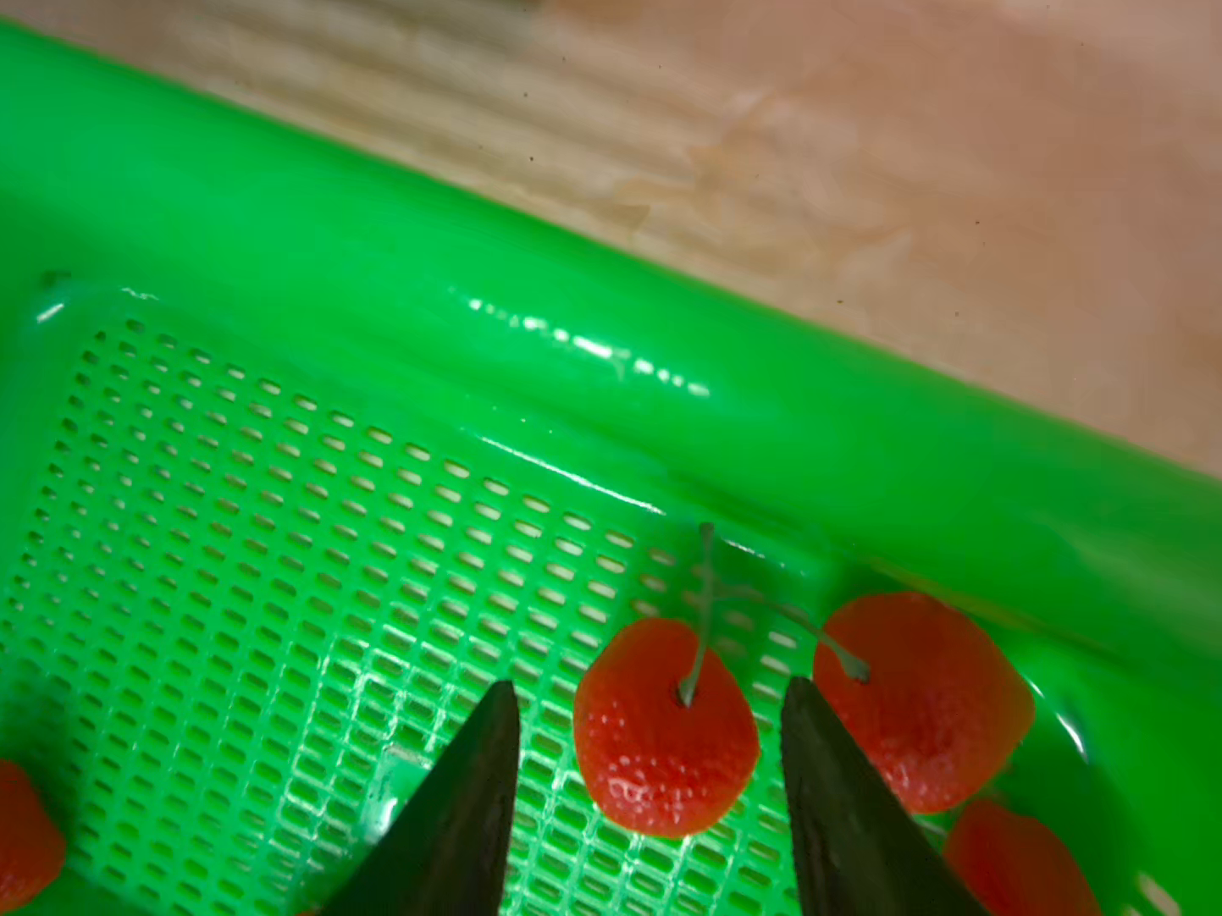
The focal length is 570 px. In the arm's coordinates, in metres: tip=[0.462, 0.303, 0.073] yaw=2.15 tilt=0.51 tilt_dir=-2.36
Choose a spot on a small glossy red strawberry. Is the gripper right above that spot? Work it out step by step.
Small glossy red strawberry: pixel (937, 716)
Going straight down, the gripper lands at: (655, 656)
Offset right in the image ≈ 0.056 m
Offset up in the image ≈ -0.006 m
Image right, in the arm's axes = (cos(yaw), sin(yaw)) = (cos(2.15), sin(2.15)) = (-0.547, 0.837)
Image up, in the arm's axes = (-sin(yaw), cos(yaw)) = (-0.837, -0.547)
Move = offset right × image right + offset up × image up = 0.056 × (-0.547, 0.837) + (-0.006) × (-0.837, -0.547) = (-0.026, 0.050) m
Target = tip + move = (0.462, 0.303) + (-0.026, 0.050) = (0.436, 0.353) m
Length of the move = √((-0.026)² + 0.050²) = 0.056 m
Lined up (within 0.02 m)? 0.056 ≥ 0.02, so no
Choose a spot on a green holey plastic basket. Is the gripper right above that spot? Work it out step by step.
Green holey plastic basket: pixel (281, 448)
Going straight down, the gripper lands at: (655, 656)
Offset right in the image ≈ -0.108 m
Offset up in the image ≈ 0.040 m
Image right, in the arm's axes = (cos(yaw), sin(yaw)) = (cos(2.15), sin(2.15)) = (-0.547, 0.837)
Image up, in the arm's axes = (-sin(yaw), cos(yaw)) = (-0.837, -0.547)
Move = offset right × image right + offset up × image up = -0.108 × (-0.547, 0.837) + 0.040 × (-0.837, -0.547) = (0.026, -0.112) m
Target = tip + move = (0.462, 0.303) + (0.026, -0.112) = (0.488, 0.191) m
Length of the move = √(0.026² + (-0.112)²) = 0.115 m
Lined up (within 0.02 m)? 0.115 ≥ 0.02, so no
